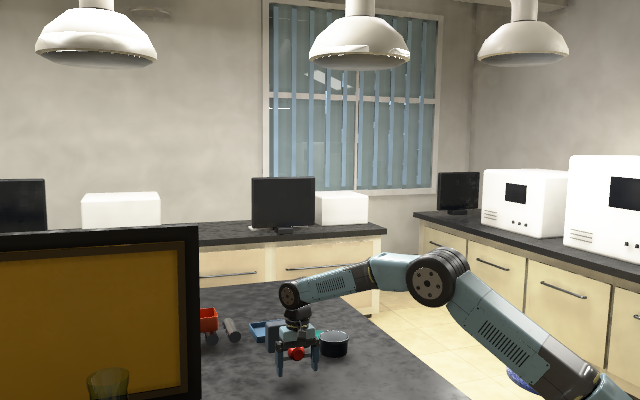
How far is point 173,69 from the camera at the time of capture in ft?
16.260

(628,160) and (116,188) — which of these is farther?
(116,188)

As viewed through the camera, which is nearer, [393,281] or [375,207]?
[393,281]

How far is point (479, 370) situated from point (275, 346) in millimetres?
2459

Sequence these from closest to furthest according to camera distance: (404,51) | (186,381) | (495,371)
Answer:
(186,381) < (404,51) < (495,371)

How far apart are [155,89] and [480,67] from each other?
3797 millimetres

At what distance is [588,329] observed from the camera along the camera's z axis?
128.19 inches

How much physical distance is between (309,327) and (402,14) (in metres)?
5.063

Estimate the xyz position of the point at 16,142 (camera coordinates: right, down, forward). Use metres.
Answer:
(-2.773, -0.525, 4.556)

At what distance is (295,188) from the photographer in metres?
3.956

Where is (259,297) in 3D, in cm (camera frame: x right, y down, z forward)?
(-28.5, 45.9, 234.6)

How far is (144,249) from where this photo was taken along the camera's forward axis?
131.2cm

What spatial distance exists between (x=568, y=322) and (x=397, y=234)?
2.835m

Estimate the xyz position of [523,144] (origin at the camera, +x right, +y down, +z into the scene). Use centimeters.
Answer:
(222.7, -60.7, 545.7)

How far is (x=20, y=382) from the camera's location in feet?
4.106

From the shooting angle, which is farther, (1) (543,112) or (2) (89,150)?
(1) (543,112)

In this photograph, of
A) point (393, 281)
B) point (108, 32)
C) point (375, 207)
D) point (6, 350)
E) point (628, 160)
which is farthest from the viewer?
point (375, 207)

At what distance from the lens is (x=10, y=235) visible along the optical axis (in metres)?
1.215

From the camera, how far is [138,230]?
131.9 centimetres

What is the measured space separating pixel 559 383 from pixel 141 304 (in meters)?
1.011

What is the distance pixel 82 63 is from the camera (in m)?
2.337

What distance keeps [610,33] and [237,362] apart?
14.627 ft

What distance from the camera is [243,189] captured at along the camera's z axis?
5.358m
